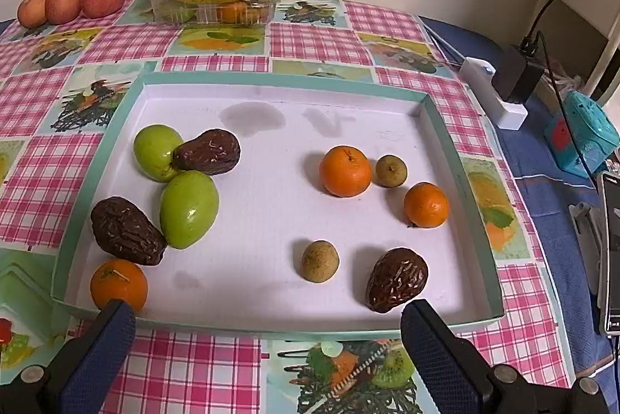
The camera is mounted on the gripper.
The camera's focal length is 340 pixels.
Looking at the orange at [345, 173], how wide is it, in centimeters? 3.8 centimeters
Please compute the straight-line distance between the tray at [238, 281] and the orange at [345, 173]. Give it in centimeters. 10.6 centimeters
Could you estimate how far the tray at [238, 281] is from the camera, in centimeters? 21.7 centimeters
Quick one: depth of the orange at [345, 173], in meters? 0.238 meters
